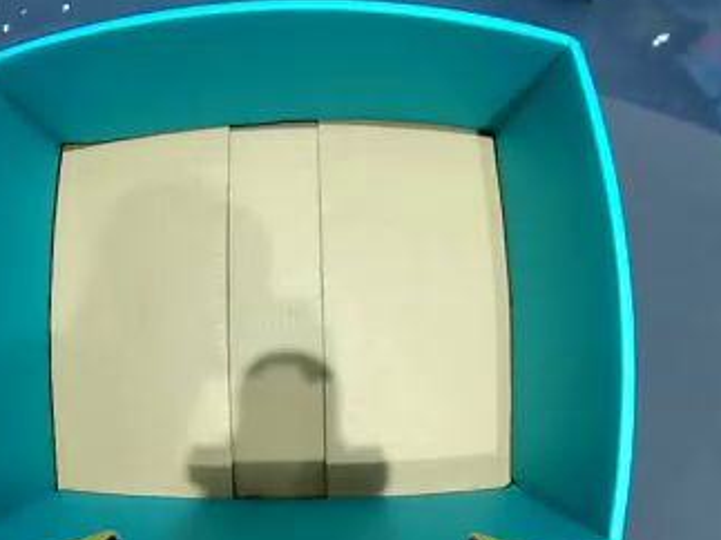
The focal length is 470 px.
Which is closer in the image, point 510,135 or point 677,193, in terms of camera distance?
point 510,135

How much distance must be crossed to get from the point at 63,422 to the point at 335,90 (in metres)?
0.314

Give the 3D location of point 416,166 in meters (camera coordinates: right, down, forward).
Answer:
(0.044, -0.082, 0.363)

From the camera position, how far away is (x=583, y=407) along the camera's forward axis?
0.245 meters

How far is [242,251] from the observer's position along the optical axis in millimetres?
333

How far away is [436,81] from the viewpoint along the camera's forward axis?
12.12 inches

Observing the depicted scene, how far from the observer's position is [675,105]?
0.439 meters

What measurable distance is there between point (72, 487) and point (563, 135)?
425 millimetres

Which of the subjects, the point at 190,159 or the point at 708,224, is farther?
the point at 708,224

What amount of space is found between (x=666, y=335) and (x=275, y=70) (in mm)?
393

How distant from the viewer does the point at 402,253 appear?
13.72 inches

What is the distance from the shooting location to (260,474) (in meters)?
0.302

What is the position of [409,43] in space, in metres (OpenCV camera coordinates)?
(0.032, -0.140, 0.265)

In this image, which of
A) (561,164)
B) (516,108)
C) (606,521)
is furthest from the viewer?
(516,108)

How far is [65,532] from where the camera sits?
20.0 cm

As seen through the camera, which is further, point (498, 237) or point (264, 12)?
point (498, 237)

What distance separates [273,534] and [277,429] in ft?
0.292

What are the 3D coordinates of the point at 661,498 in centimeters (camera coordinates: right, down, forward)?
(29.7, 19.6, 34.6)

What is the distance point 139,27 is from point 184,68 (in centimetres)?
5.0

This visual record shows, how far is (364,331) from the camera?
33.3cm

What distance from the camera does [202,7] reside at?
0.225 meters

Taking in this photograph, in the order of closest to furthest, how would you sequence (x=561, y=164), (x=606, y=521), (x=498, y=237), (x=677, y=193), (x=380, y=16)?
(x=606, y=521)
(x=380, y=16)
(x=561, y=164)
(x=498, y=237)
(x=677, y=193)

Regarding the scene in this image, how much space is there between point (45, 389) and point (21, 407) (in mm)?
39
